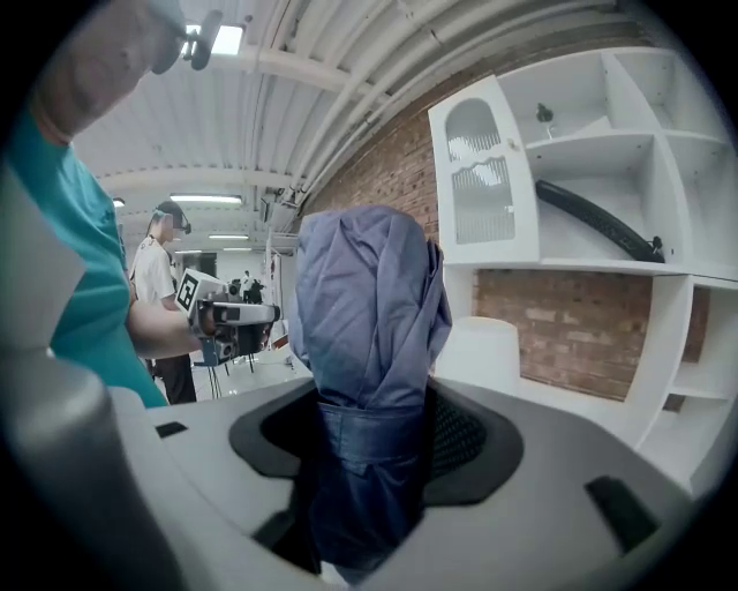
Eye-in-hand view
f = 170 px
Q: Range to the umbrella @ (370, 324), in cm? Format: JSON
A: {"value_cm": 8.4}
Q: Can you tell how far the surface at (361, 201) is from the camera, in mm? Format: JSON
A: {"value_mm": 1482}
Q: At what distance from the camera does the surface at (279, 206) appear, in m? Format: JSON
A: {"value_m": 2.866}
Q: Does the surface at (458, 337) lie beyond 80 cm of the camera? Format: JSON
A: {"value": false}
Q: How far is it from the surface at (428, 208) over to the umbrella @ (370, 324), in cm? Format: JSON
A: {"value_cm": 104.2}
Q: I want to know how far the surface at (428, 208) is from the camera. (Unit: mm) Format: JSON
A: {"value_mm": 925}
